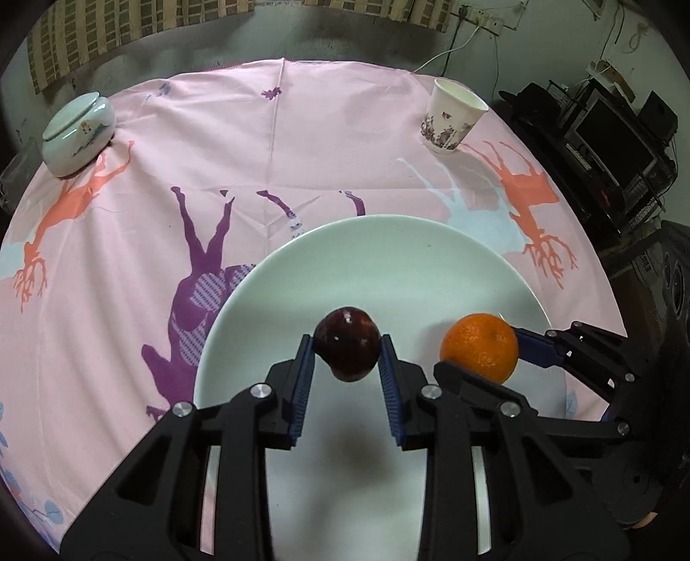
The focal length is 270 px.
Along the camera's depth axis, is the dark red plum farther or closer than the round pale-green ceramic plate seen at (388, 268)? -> Closer
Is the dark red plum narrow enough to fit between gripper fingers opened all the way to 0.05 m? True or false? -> True
